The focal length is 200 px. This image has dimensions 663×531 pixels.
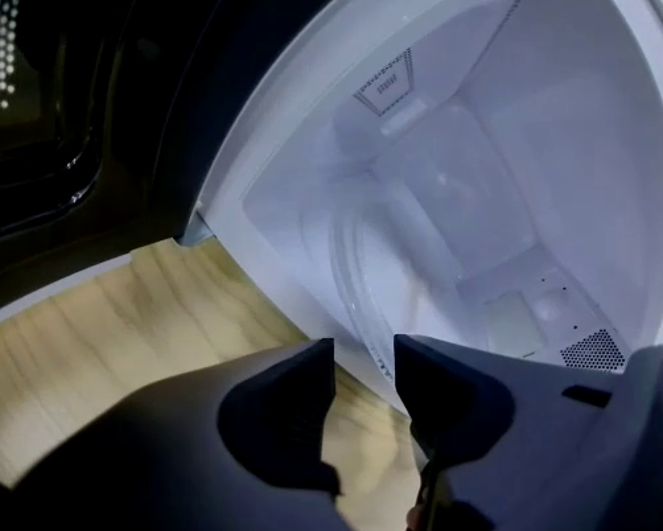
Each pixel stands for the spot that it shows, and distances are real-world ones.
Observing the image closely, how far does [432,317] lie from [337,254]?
5.07 inches

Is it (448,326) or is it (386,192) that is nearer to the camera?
(448,326)

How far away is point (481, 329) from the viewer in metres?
0.219

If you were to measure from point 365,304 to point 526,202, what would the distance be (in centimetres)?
30.2

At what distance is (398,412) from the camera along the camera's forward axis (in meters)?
0.155

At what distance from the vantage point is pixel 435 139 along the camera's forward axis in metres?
0.230

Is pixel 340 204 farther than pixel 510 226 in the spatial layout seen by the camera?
No

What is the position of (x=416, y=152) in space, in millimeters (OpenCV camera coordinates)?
(125, -170, 252)

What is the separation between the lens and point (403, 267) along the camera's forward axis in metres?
0.190

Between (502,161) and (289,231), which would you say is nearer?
(289,231)

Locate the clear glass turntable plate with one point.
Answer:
[381,262]

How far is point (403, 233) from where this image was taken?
22.7 centimetres

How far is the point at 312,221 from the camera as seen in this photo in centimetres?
13.0

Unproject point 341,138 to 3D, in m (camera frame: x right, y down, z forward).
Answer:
(0.006, -0.116, 0.160)

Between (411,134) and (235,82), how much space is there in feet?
0.929

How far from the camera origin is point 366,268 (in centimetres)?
15.1

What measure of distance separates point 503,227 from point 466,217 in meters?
0.065

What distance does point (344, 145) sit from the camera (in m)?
0.172
